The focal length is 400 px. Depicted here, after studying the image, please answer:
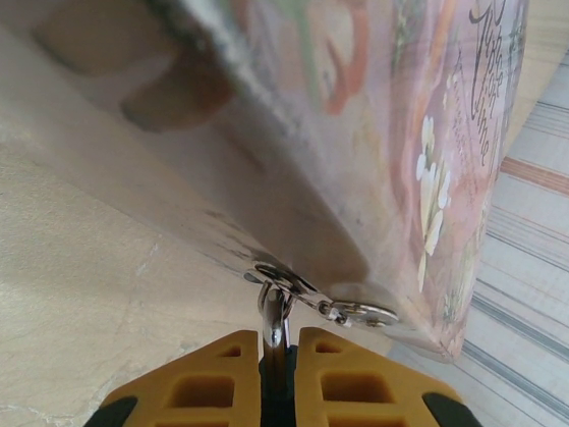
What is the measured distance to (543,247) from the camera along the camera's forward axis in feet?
2.04

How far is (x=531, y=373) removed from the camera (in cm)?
59.3

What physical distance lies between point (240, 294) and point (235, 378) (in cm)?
20.5

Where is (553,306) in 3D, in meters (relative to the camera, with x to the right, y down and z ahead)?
(0.399, 0.137, 0.599)

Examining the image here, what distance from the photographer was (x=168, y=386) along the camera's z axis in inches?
2.64

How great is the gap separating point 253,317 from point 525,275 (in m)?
0.52

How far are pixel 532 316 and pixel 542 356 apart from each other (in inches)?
2.21

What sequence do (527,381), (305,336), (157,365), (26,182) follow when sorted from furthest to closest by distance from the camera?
(527,381) → (157,365) → (26,182) → (305,336)

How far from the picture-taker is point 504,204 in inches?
26.11

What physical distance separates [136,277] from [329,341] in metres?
0.14

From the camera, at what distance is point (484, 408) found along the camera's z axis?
2.012 ft

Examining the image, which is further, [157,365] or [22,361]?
[157,365]

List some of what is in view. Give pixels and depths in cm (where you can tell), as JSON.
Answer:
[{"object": "silvery shackle", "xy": [275, 313], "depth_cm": 8.5}, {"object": "pink tin", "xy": [379, 84]}]

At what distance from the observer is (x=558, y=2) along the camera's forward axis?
1.562 feet

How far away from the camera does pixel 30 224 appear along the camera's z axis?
0.15m

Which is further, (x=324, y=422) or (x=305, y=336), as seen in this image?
(x=305, y=336)

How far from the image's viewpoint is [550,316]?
0.60 meters

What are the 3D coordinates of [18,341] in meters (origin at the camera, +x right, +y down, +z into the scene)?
(-0.116, 0.056, 0.169)
